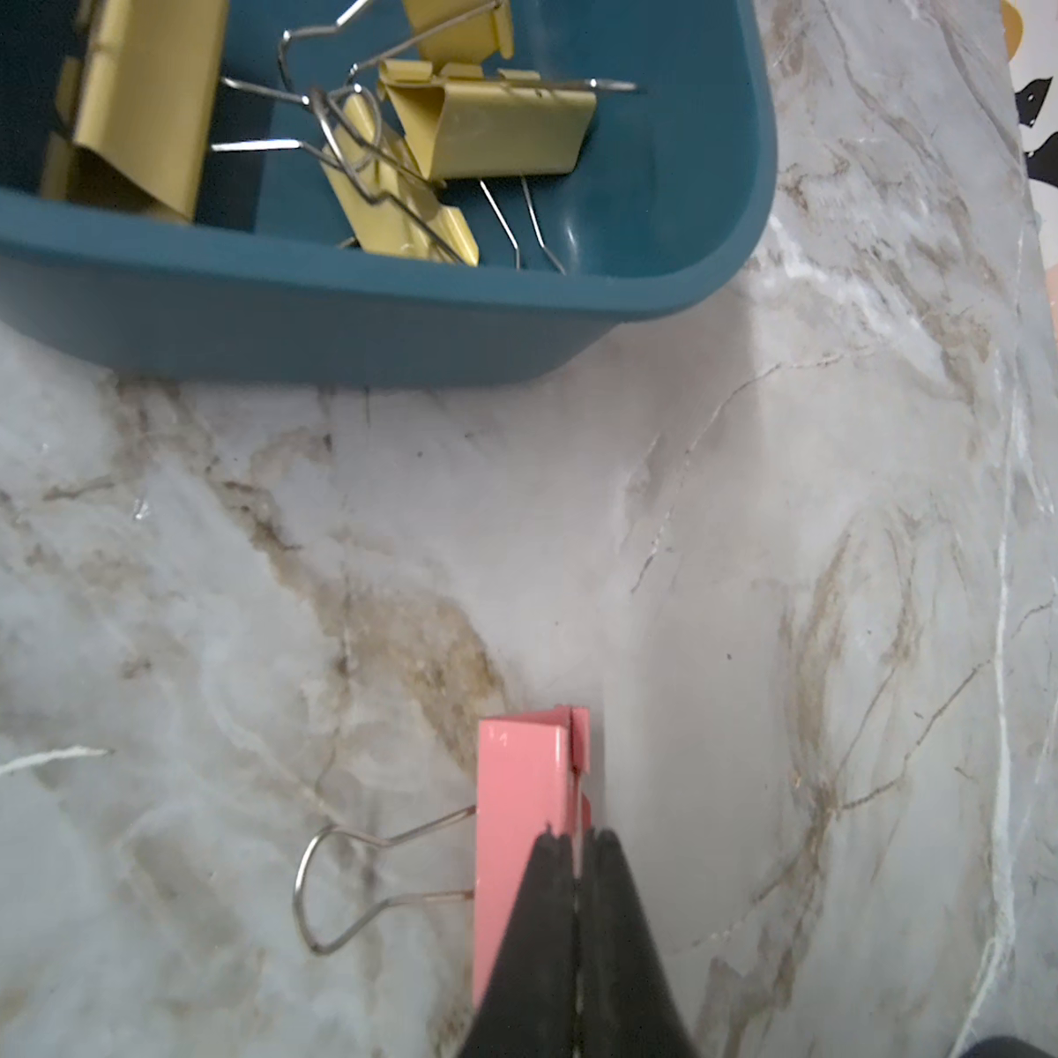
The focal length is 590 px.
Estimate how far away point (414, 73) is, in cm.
14.3
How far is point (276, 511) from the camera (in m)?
0.128
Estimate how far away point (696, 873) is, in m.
0.160
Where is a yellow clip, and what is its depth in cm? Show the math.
Location: (482, 126)
Edge pixels: (398, 118), (584, 135)
Size in pixels = √((584 − 398)² + (135 − 118)²) = 187 px
Real size ≈ 4.9 cm
Distance from the camera = focal length × real size / size in pixels = 590 × 4.9 / 187 = 15.5 cm
